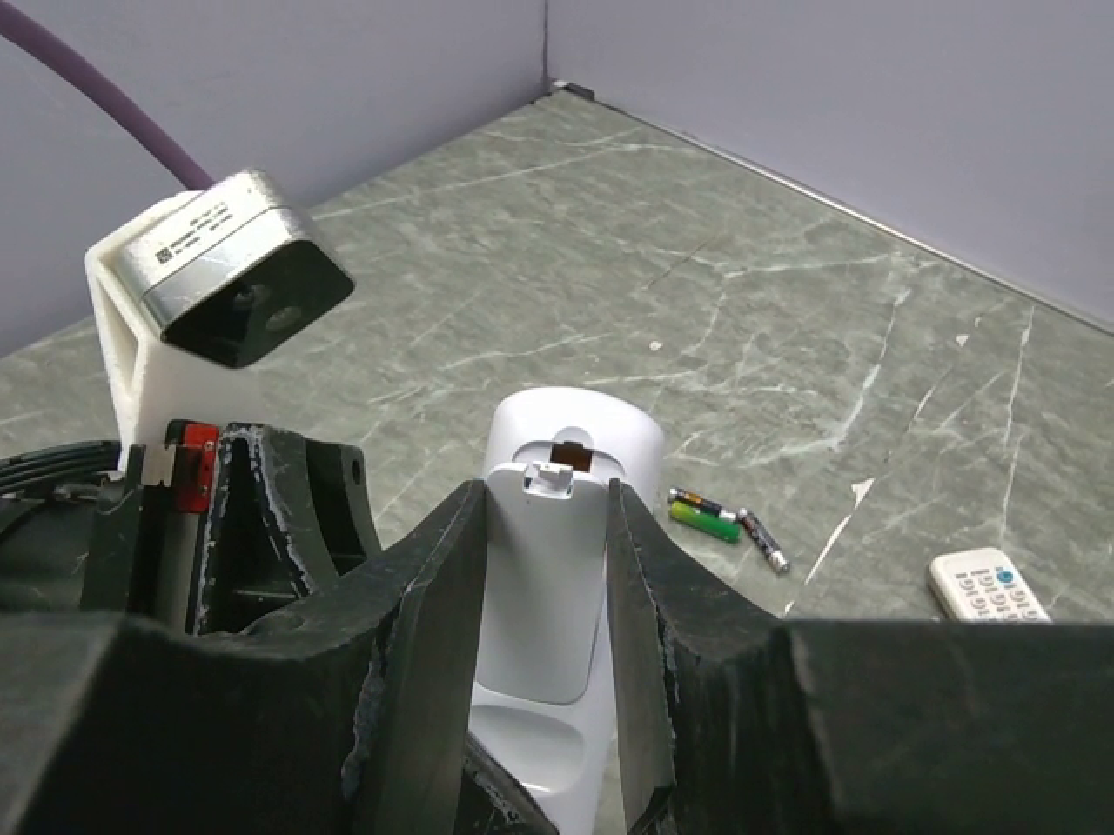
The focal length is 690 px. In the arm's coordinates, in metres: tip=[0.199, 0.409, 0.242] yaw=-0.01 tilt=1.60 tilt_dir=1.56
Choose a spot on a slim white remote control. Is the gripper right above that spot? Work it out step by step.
Slim white remote control: at (980, 587)
Going straight down, the gripper lands at: (545, 502)
Gap right in the image: about 0.241 m
Gap up in the image: about 0.094 m (measured in the arm's xy plane; from this camera angle, the point appears below the landing spot)
Image right, in the arm's axes = (cos(yaw), sin(yaw)) = (cos(-0.01), sin(-0.01)) = (1.000, -0.010)
Image up, in the arm's axes = (-sin(yaw), cos(yaw)) = (0.010, 1.000)
Move = gap right * image right + gap up * image up = 0.241 * (1.000, -0.010) + 0.094 * (0.010, 1.000) = (0.242, 0.092) m
Goal = tip + move = (0.199, 0.409) + (0.242, 0.092) = (0.441, 0.501) m
Distance to move = sqrt(0.242^2 + 0.092^2) = 0.259 m
Lined up (within 0.02 m)? 0.259 >= 0.02, so no
